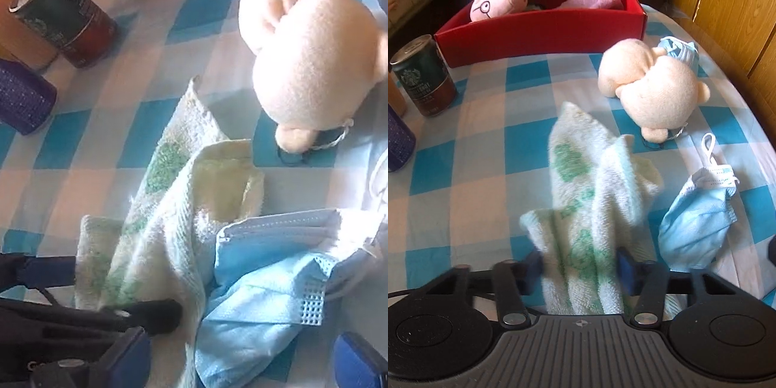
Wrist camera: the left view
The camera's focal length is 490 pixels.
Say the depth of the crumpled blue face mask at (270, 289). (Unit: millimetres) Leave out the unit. 213
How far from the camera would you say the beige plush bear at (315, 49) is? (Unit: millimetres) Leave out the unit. 220
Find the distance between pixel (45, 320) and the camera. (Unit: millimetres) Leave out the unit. 203
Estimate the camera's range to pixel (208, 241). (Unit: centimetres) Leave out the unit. 25.4
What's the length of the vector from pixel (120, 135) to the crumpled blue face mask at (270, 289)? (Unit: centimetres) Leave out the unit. 19.7
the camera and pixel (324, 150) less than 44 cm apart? Yes.
